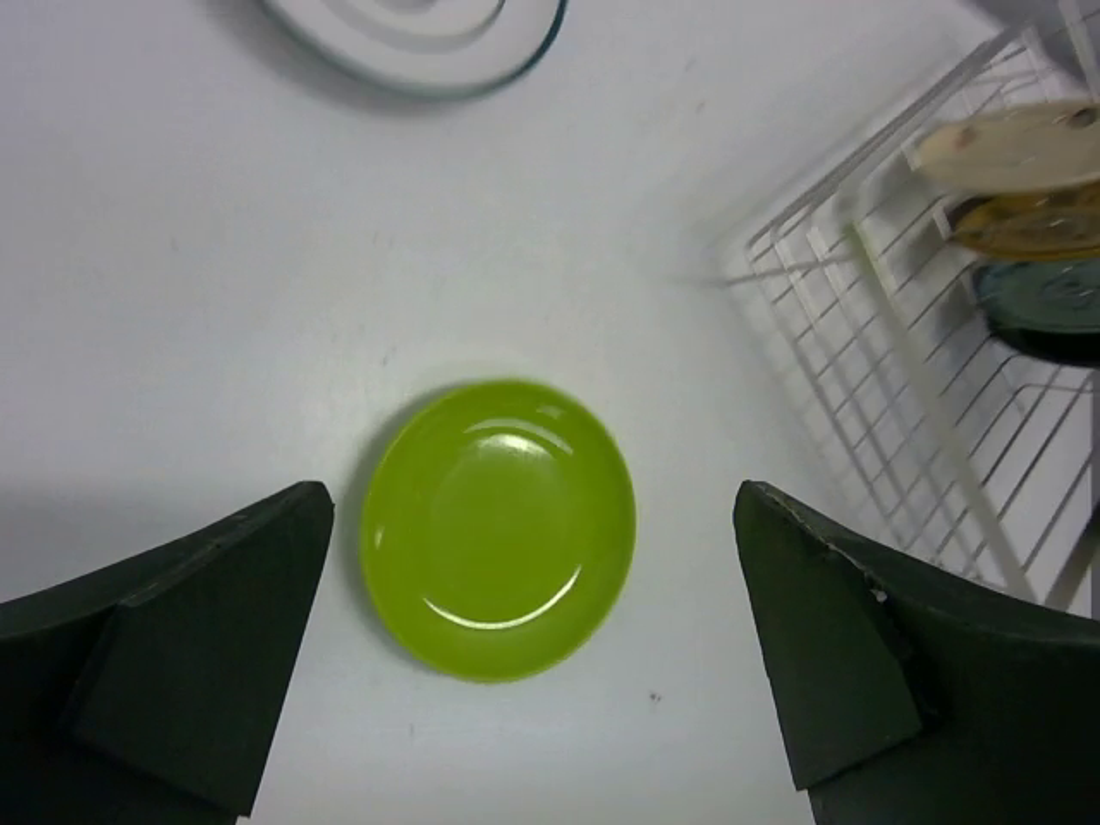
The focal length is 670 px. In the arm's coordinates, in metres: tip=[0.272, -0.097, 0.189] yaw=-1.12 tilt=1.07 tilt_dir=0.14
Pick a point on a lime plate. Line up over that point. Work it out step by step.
Lime plate: at (499, 533)
Where the gripper would land: (352, 496)
Error right in the image ≈ 0.073 m
Error up in the image ≈ -0.020 m
Image right, in the arm's axes = (cos(yaw), sin(yaw)) = (cos(-1.12), sin(-1.12)) = (0.436, -0.900)
Image up, in the arm's axes = (-sin(yaw), cos(yaw)) = (0.900, 0.436)
Move = error right × image right + error up × image up = 0.073 × (0.436, -0.900) + (-0.020) × (0.900, 0.436) = (0.014, -0.074) m
Target = tip + move = (0.272, -0.097) + (0.014, -0.074) = (0.286, -0.171) m
Length of the move = √(0.014² + (-0.074)²) = 0.075 m
Lined up to begin with (within 0.02 m)? 0.075 ≥ 0.02, so no
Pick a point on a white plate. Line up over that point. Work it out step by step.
White plate: at (421, 47)
Where the gripper would land: (352, 496)
Error right in the image ≈ 0.022 m
Error up in the image ≈ 0.214 m
Image right, in the arm's axes = (cos(yaw), sin(yaw)) = (cos(-1.12), sin(-1.12)) = (0.436, -0.900)
Image up, in the arm's axes = (-sin(yaw), cos(yaw)) = (0.900, 0.436)
Move = error right × image right + error up × image up = 0.022 × (0.436, -0.900) + 0.214 × (0.900, 0.436) = (0.202, 0.074) m
Target = tip + move = (0.272, -0.097) + (0.202, 0.074) = (0.474, -0.023) m
Length of the move = √(0.202² + 0.074²) = 0.215 m
Lined up to begin with (within 0.02 m)? 0.215 ≥ 0.02, so no
